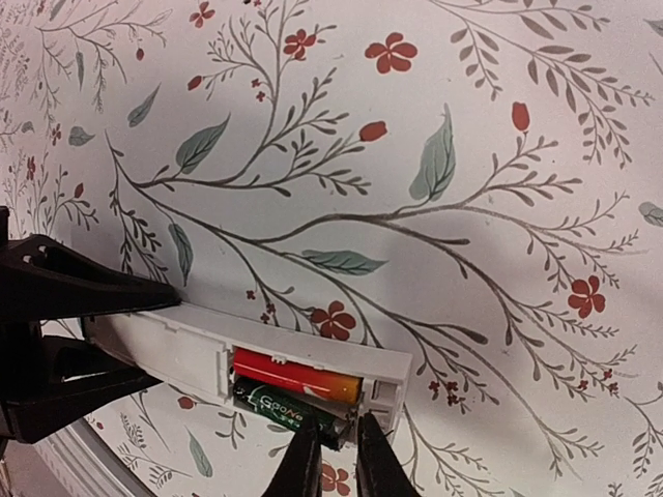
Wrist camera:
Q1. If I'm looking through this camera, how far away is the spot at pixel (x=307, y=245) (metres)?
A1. 0.124

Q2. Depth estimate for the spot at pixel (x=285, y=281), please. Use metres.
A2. 0.127

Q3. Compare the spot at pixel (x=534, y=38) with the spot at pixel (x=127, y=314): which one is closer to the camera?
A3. spot at pixel (x=534, y=38)

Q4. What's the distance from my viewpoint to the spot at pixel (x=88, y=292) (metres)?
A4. 0.108

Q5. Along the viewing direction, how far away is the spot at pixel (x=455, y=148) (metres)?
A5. 0.105

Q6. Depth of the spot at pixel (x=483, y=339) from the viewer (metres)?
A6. 0.107

